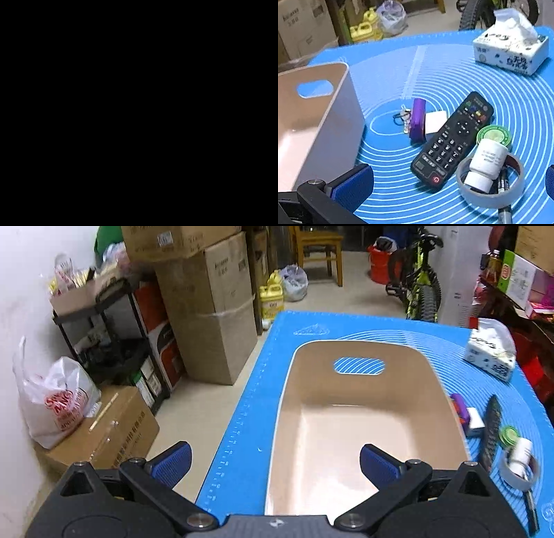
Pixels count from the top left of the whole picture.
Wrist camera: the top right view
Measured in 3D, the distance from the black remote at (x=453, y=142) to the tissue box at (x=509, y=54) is 22.5 centimeters.
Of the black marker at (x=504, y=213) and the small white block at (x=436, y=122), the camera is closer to the black marker.
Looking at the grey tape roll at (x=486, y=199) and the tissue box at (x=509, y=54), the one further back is the tissue box.
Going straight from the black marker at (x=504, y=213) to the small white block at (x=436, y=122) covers 17.8 centimeters.
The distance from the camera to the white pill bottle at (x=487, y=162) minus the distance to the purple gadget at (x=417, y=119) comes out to -9.9 centimeters.
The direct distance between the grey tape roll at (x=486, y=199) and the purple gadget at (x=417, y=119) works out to 16.6 centimeters.
